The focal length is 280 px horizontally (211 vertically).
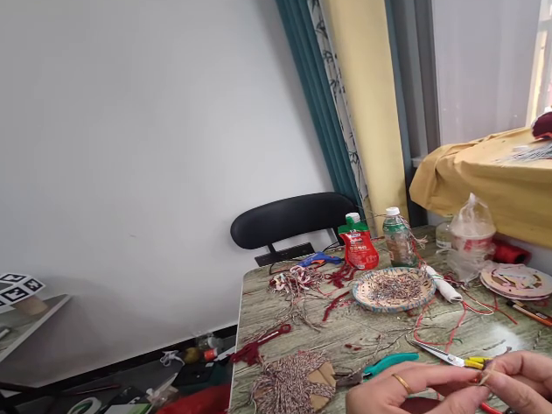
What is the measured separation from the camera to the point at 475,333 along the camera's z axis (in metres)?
0.39

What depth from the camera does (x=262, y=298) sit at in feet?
2.35

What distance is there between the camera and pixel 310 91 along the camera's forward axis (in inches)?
36.72

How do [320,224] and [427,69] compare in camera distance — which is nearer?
[427,69]

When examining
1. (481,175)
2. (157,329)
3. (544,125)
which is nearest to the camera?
(481,175)

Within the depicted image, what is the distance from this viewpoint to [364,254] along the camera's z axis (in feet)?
2.30

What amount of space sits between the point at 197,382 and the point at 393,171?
1329 mm

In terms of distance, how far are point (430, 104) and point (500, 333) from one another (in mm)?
722

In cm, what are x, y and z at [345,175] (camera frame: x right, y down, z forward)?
(24.5, -14.6, 97.0)

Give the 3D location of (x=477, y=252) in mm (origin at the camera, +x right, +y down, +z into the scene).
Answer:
(455, 130, 539)

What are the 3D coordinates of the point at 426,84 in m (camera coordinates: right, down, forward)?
(0.376, -0.402, 0.710)

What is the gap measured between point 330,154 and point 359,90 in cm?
30.3

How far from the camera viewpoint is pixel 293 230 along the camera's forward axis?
1.15 metres

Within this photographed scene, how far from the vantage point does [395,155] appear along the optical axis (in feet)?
2.61

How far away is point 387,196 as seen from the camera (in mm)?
848

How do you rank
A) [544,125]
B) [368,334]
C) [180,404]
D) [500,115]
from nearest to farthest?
[368,334], [544,125], [500,115], [180,404]

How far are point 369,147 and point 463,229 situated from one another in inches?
15.76

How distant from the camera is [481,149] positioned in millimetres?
643

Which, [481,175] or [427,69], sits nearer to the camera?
[481,175]

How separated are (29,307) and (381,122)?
1.47 m

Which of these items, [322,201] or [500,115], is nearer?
[500,115]

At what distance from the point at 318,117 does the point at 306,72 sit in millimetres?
150

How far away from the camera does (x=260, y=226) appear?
1052 mm
